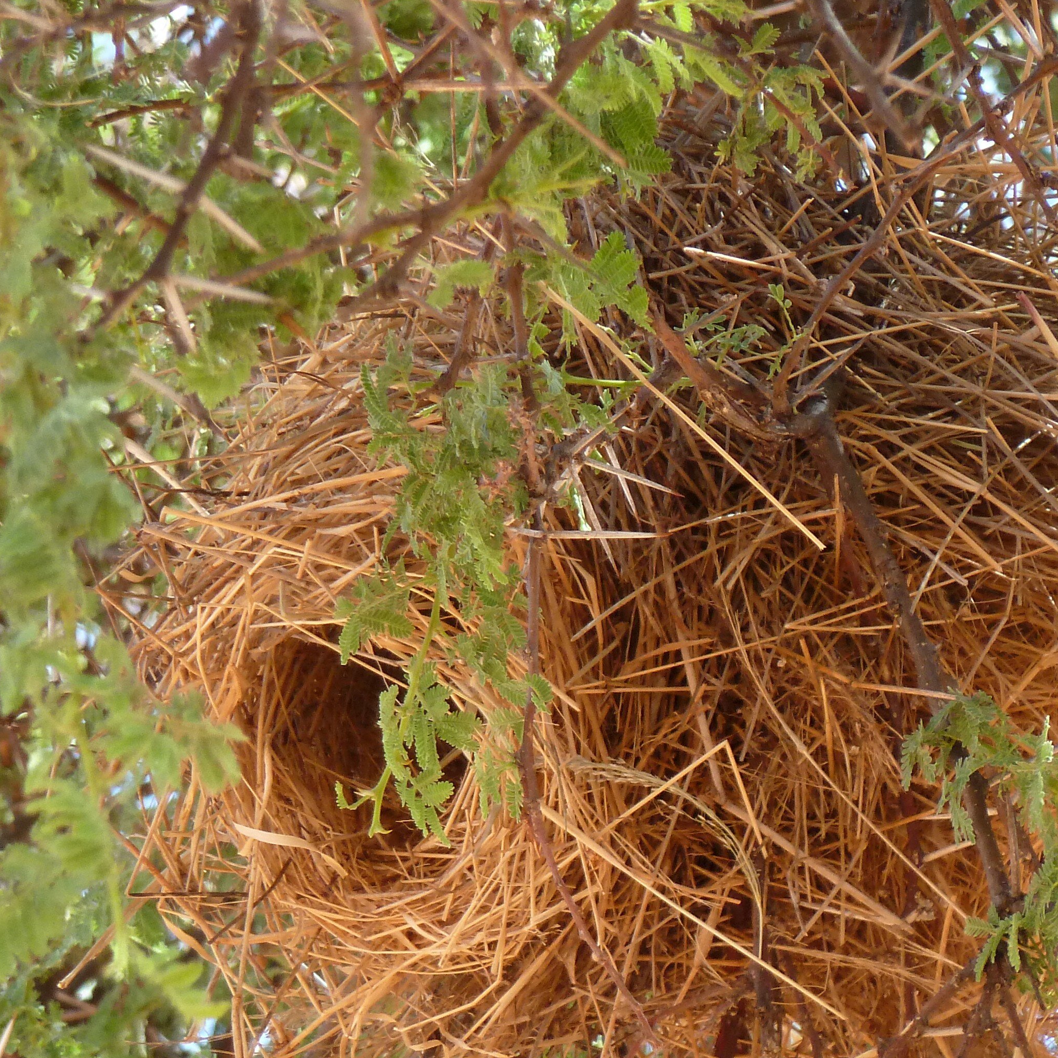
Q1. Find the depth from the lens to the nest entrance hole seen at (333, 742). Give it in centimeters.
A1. Approximately 64.1 cm.

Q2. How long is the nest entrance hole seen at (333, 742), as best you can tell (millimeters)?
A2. I'd say 50 mm.

